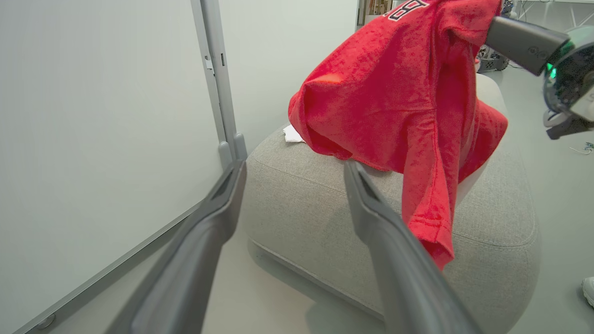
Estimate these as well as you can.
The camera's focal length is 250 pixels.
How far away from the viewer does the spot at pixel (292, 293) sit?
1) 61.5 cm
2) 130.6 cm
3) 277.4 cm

1

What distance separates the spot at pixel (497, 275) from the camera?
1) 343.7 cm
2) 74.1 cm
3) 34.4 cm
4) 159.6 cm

3

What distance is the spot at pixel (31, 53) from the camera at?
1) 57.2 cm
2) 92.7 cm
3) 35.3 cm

3

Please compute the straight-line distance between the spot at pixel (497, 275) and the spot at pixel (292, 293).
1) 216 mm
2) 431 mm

2

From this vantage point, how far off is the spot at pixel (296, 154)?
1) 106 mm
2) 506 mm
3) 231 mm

2

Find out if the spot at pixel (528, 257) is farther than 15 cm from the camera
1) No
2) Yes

2

